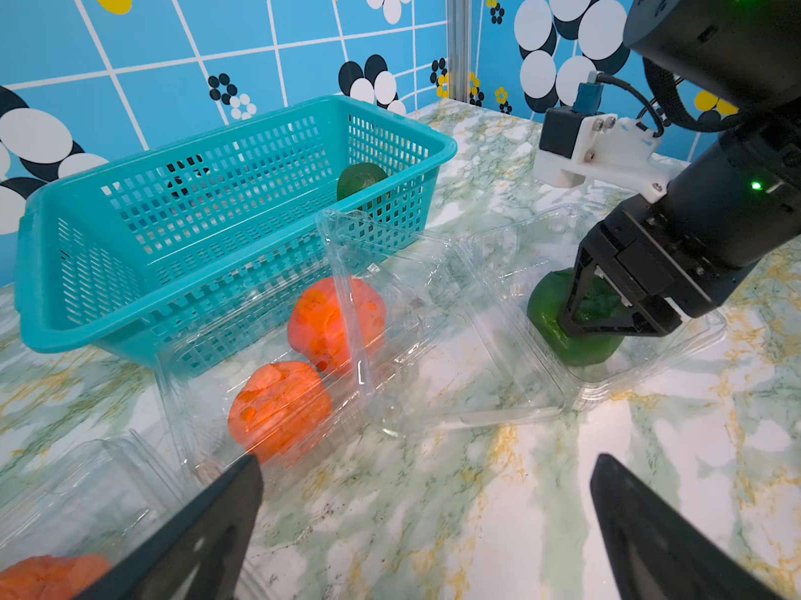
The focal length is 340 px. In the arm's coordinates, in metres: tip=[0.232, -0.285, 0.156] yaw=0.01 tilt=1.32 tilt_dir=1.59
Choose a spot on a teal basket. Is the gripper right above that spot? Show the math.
Teal basket: pixel (160, 238)
Where the gripper would land: (435, 582)
Gap right in the picture ~ -0.316 m
Gap up in the picture ~ 0.298 m
Picture right, in the arm's axes = (cos(yaw), sin(yaw)) = (cos(0.01), sin(0.01)) = (1.000, 0.010)
Picture up, in the arm's axes = (-sin(yaw), cos(yaw)) = (-0.010, 1.000)
Move = gap right * picture right + gap up * picture up = -0.316 * (1.000, 0.010) + 0.298 * (-0.010, 1.000) = (-0.319, 0.295) m
Goal = tip + move = (0.232, -0.285) + (-0.319, 0.295) = (-0.087, 0.010) m
Distance to move = sqrt((-0.319)**2 + 0.295**2) = 0.434 m
Lined up (within 0.02 m)? 0.434 >= 0.02, so no
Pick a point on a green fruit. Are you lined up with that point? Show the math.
Green fruit: pixel (364, 173)
Where the gripper would land: (435, 582)
Gap right in the picture ~ -0.063 m
Gap up in the picture ~ 0.320 m
Picture right, in the arm's axes = (cos(yaw), sin(yaw)) = (cos(0.01), sin(0.01)) = (1.000, 0.010)
Picture up, in the arm's axes = (-sin(yaw), cos(yaw)) = (-0.010, 1.000)
Move = gap right * picture right + gap up * picture up = -0.063 * (1.000, 0.010) + 0.320 * (-0.010, 1.000) = (-0.066, 0.319) m
Goal = tip + move = (0.232, -0.285) + (-0.066, 0.319) = (0.166, 0.034) m
Distance to move = sqrt((-0.066)**2 + 0.319**2) = 0.326 m
Lined up (within 0.02 m)? 0.326 >= 0.02, so no
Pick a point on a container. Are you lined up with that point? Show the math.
Container: pixel (528, 248)
Where the gripper would land: (435, 582)
Gap right in the picture ~ 0.119 m
Gap up in the picture ~ 0.278 m
Picture right, in the arm's axes = (cos(yaw), sin(yaw)) = (cos(0.01), sin(0.01)) = (1.000, 0.010)
Picture up, in the arm's axes = (-sin(yaw), cos(yaw)) = (-0.010, 1.000)
Move = gap right * picture right + gap up * picture up = 0.119 * (1.000, 0.010) + 0.278 * (-0.010, 1.000) = (0.116, 0.279) m
Goal = tip + move = (0.232, -0.285) + (0.116, 0.279) = (0.348, -0.006) m
Distance to move = sqrt(0.116**2 + 0.279**2) = 0.302 m
Lined up (within 0.02 m)? 0.302 >= 0.02, so no
